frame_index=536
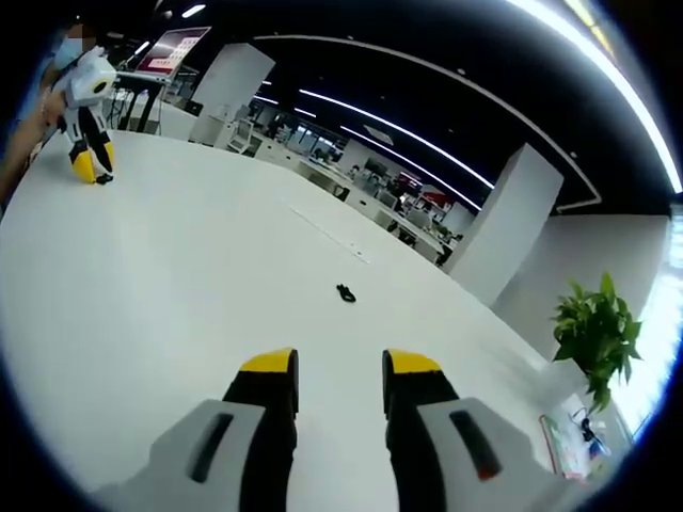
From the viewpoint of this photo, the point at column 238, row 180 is fifty-one centimetres away.
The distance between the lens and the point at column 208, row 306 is sixteen centimetres.
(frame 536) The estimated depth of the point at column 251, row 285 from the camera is twenty-two centimetres.
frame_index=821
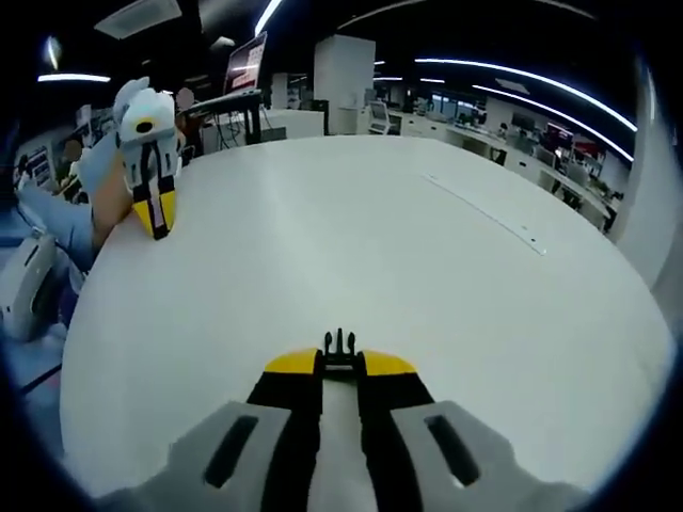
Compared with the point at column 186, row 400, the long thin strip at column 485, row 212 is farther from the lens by twenty-three centimetres.
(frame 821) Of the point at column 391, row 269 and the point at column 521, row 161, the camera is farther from the point at column 521, row 161.
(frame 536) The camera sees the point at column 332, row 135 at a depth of four hundred sixty-seven centimetres.
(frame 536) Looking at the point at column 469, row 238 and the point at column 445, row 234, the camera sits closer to the point at column 469, row 238.
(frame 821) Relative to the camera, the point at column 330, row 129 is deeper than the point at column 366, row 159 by four hundred twenty-four centimetres.
